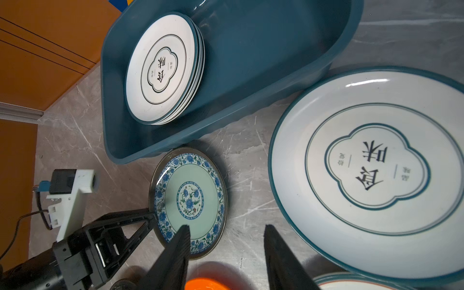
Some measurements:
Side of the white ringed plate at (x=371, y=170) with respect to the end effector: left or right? Right.
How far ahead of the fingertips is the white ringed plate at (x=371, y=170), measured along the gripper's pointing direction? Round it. About 7 cm.
